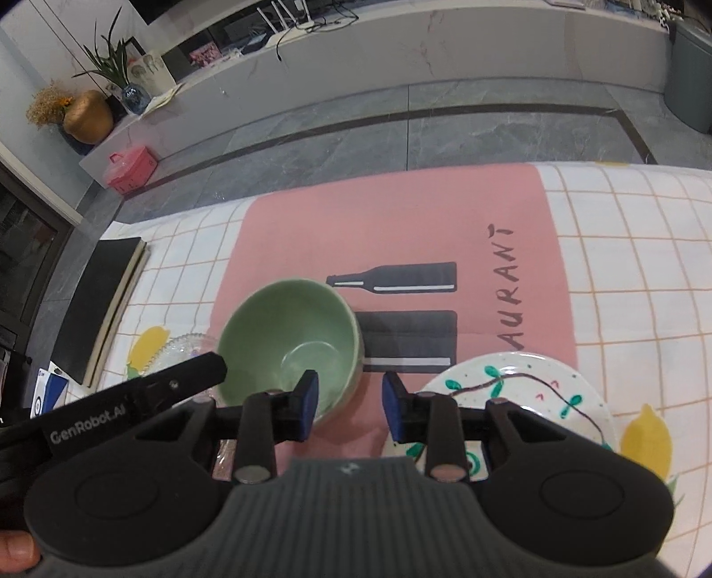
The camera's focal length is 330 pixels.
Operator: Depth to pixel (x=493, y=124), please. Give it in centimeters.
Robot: ~84.3 cm
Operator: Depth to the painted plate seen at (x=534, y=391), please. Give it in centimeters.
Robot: ~17.3 cm
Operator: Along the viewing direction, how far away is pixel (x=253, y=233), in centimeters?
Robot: ~32.3 cm
